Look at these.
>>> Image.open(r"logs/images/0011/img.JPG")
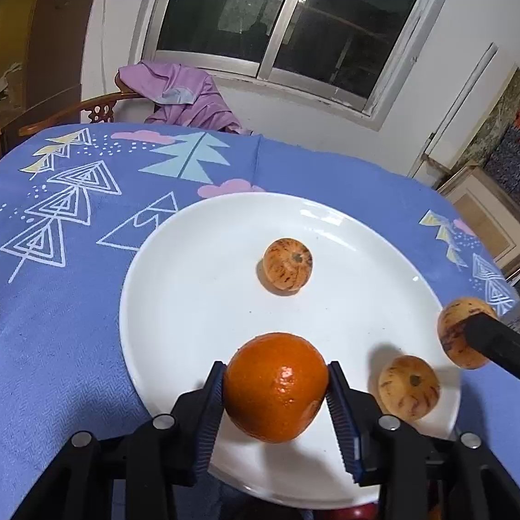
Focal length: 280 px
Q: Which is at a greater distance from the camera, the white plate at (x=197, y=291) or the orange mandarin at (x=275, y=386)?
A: white plate
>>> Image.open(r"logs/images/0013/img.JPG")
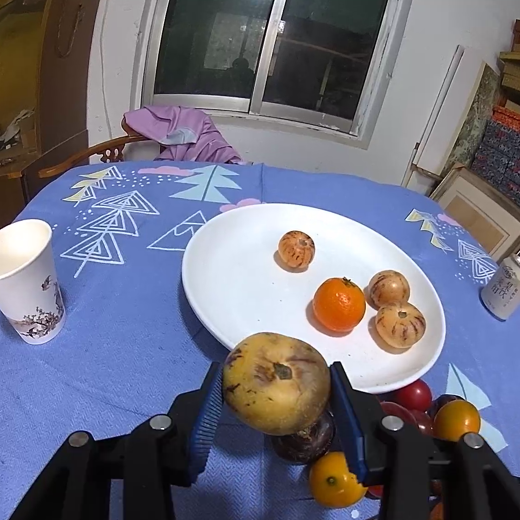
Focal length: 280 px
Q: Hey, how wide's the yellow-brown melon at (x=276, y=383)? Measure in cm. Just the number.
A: 4.4
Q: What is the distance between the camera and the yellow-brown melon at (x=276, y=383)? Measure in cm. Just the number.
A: 10.1
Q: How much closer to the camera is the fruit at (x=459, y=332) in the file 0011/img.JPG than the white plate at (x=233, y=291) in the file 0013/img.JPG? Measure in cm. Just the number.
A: 12.3
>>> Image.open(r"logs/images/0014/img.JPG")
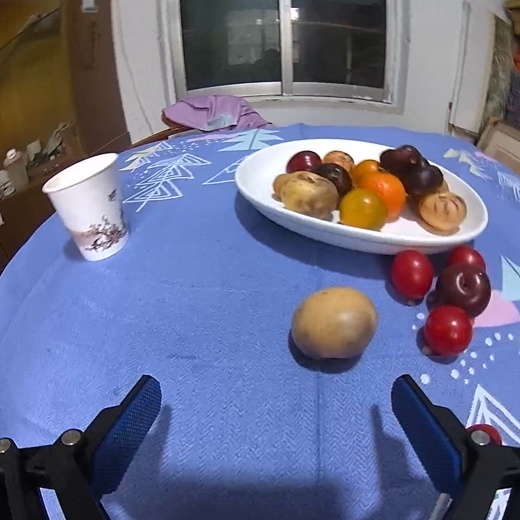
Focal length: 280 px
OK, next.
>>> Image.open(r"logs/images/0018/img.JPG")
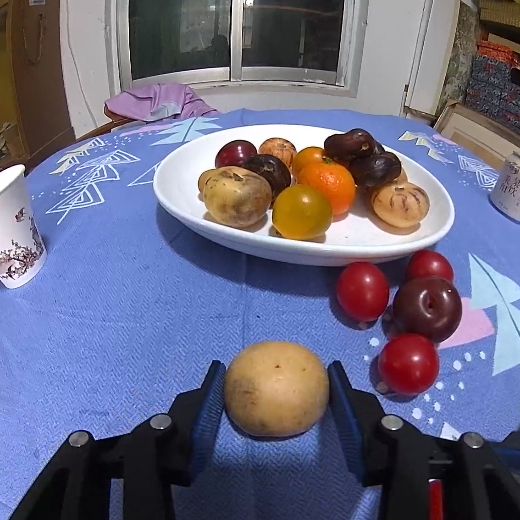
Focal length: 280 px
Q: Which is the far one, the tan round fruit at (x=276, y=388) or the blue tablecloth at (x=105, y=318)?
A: blue tablecloth
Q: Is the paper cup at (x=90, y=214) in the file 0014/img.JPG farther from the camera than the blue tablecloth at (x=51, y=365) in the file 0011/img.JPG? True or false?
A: True
